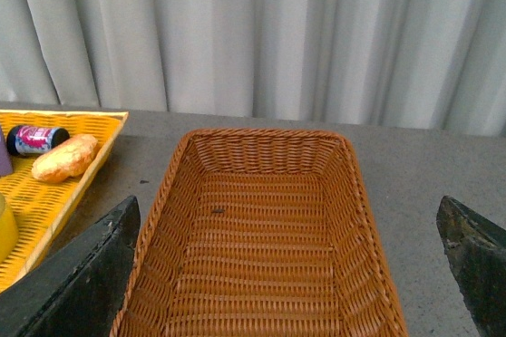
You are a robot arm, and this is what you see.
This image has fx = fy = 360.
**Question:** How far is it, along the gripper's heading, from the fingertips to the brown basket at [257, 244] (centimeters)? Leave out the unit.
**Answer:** 22

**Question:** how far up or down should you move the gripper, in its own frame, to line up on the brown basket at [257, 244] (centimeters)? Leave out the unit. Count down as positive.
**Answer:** 26

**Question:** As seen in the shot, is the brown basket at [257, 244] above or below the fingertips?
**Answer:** below

